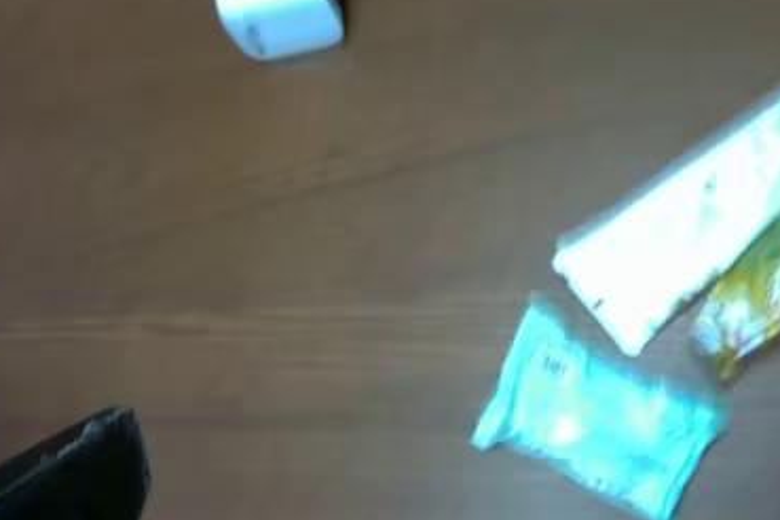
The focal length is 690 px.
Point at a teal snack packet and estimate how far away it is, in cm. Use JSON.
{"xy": [622, 430], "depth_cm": 38.7}
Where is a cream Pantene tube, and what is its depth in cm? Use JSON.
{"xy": [637, 261], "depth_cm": 41.3}
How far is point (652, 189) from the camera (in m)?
0.45
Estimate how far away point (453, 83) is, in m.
0.52
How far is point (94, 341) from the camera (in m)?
0.52
